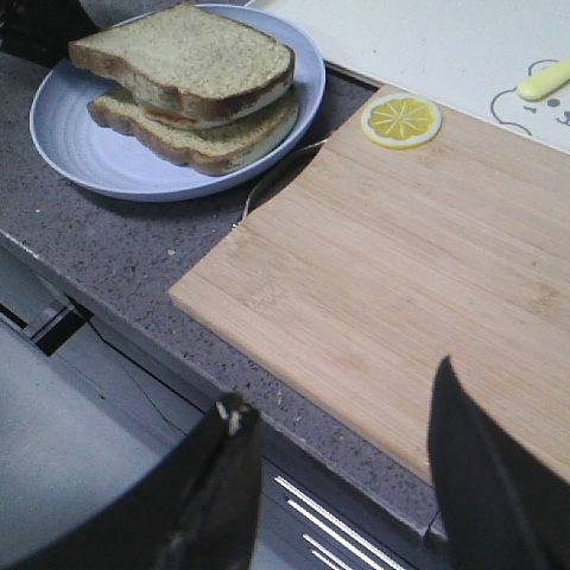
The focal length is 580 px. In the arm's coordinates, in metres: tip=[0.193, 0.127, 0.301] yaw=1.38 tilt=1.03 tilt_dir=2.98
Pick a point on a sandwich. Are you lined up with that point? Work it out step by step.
Sandwich: at (197, 113)
Going straight down, the gripper lands: below the picture
Error right in the picture ≈ -0.097 m
Error up in the picture ≈ 0.278 m
Picture right, in the arm's axes = (cos(yaw), sin(yaw)) = (cos(1.38), sin(1.38)) = (0.190, 0.982)
Picture up, in the arm's axes = (-sin(yaw), cos(yaw)) = (-0.982, 0.190)
Move = error right · picture right + error up · picture up = -0.097 · (0.190, 0.982) + 0.278 · (-0.982, 0.190) = (-0.291, -0.042) m
New position = tip + move = (0.193, 0.127) + (-0.291, -0.042) = (-0.098, 0.085) m
Distance to move = √((-0.291)² + (-0.042)²) = 0.294 m
Lined up (within 0.02 m)? 0.294 ≥ 0.02, so no
